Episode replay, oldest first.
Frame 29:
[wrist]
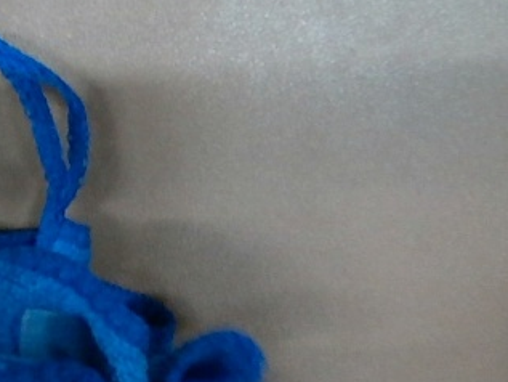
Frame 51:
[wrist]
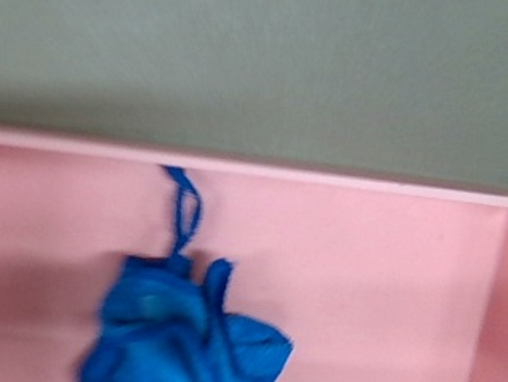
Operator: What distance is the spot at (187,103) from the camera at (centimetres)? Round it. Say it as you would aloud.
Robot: twenty-nine centimetres
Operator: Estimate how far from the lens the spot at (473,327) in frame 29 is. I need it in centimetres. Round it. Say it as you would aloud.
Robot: sixteen centimetres
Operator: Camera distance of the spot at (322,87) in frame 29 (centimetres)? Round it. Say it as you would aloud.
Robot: fourteen centimetres
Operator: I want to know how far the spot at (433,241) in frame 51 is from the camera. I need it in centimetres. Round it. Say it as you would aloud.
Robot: thirty-three centimetres
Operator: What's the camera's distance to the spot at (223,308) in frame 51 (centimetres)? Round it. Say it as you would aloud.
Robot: twenty-nine centimetres
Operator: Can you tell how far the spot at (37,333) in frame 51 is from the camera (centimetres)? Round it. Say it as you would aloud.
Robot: twenty-nine centimetres
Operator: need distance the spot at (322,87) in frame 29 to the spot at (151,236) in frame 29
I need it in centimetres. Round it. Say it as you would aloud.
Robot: five centimetres
